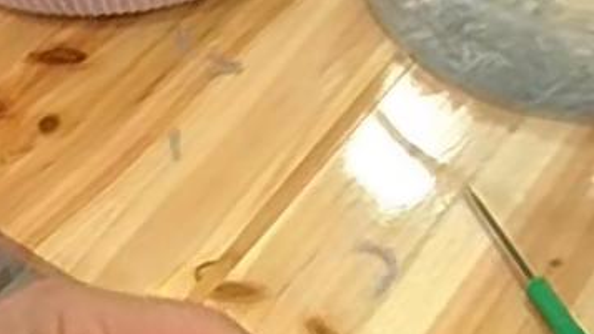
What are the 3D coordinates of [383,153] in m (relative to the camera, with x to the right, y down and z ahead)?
(0.034, -0.005, 0.439)

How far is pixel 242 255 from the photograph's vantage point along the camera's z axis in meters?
0.406

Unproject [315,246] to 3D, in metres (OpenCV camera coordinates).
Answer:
(0.007, 0.030, 0.409)

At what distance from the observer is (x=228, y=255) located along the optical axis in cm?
40.6

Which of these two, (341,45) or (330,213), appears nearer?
(330,213)

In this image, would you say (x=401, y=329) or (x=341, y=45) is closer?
(x=401, y=329)

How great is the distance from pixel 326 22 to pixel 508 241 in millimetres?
138

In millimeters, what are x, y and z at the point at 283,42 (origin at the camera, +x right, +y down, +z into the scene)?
(-6, -55, 483)

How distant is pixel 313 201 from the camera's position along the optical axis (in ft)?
1.387

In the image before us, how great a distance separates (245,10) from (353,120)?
0.270 ft

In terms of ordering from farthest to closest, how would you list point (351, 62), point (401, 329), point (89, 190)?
1. point (351, 62)
2. point (89, 190)
3. point (401, 329)

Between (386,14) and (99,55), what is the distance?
128 millimetres

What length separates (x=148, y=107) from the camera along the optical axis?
457mm

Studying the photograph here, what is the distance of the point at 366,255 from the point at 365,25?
12.6 centimetres

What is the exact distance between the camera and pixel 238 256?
0.406 metres

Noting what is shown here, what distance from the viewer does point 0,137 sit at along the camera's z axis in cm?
44.5

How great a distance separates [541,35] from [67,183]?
0.206 metres

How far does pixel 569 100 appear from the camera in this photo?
1.459 feet

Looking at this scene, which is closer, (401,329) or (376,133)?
(401,329)

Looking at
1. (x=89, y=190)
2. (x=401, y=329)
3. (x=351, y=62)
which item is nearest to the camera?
(x=401, y=329)

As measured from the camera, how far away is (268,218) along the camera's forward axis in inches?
16.44

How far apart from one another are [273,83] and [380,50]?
0.050 metres

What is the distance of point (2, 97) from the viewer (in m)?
0.460
